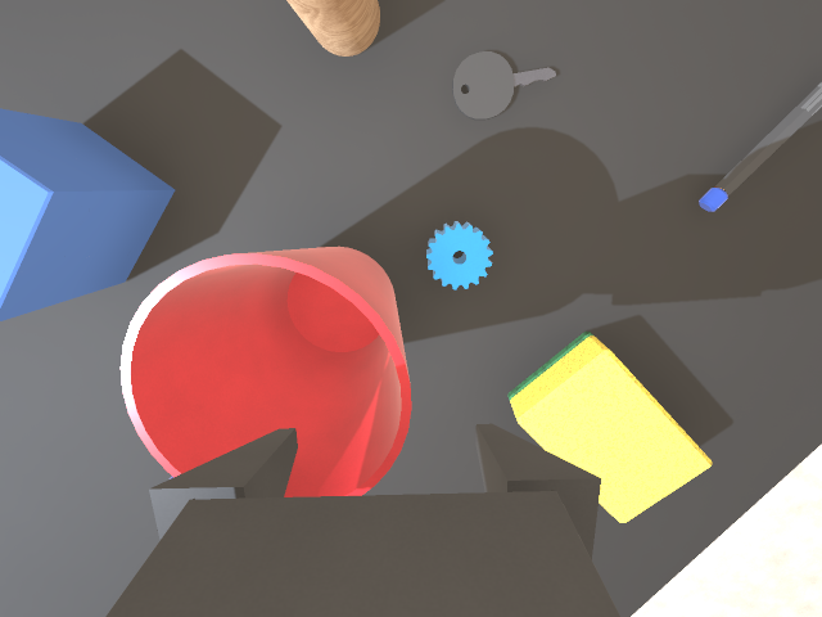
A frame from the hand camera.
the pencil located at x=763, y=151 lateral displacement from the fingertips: right 17.1 centimeters
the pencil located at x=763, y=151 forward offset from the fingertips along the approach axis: 6.7 centimeters
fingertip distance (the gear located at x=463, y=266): 9.0 centimeters
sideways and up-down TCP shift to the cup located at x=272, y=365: left 5.6 centimeters; up 0.6 centimeters
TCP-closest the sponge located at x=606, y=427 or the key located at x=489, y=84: the sponge
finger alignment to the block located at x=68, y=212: left 12.0 centimeters; up 7.8 centimeters
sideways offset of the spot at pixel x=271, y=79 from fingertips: left 5.7 centimeters
